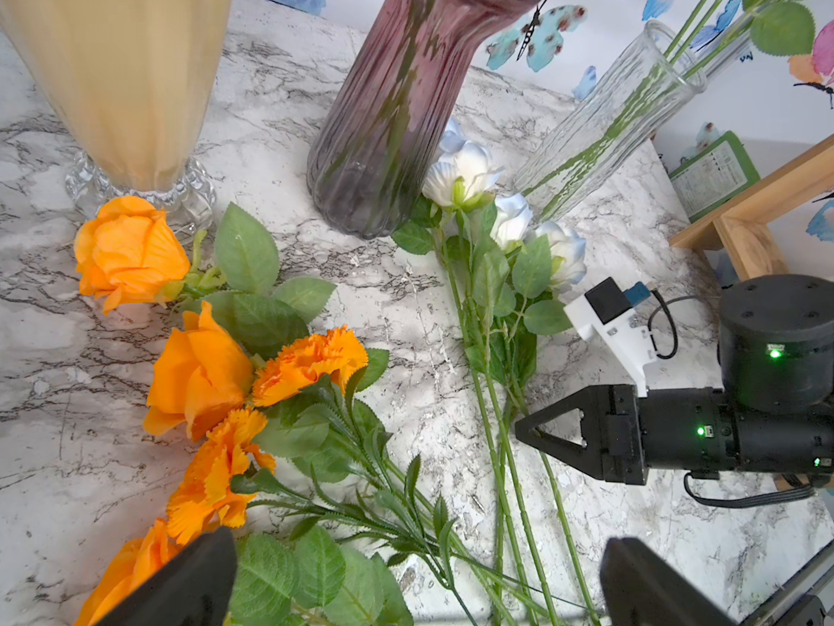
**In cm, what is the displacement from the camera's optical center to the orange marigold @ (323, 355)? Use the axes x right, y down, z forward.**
(-5.7, 1.5, 24.0)

